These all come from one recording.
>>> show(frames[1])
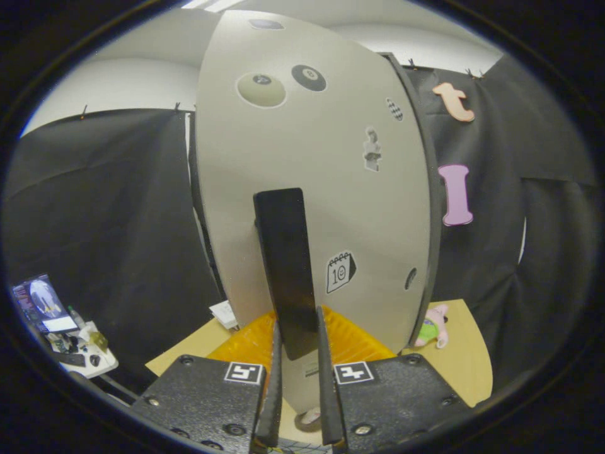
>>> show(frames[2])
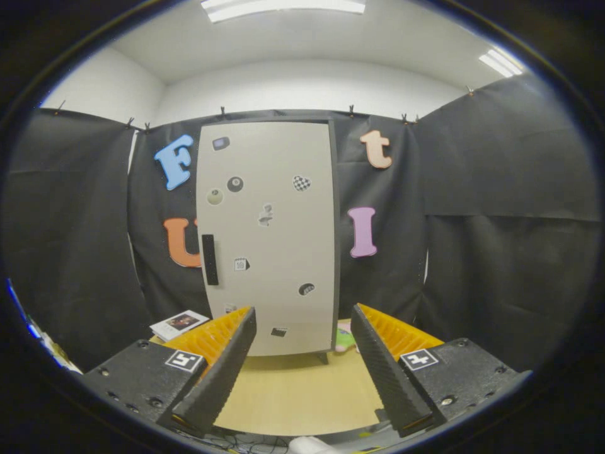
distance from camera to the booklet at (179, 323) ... 26.2 in
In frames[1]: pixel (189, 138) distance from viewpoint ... 39.5 in
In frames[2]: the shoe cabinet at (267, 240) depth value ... 17.0 in
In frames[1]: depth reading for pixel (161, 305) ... 34.0 in
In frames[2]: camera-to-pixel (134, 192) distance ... 34.4 in
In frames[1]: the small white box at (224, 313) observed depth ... 27.1 in
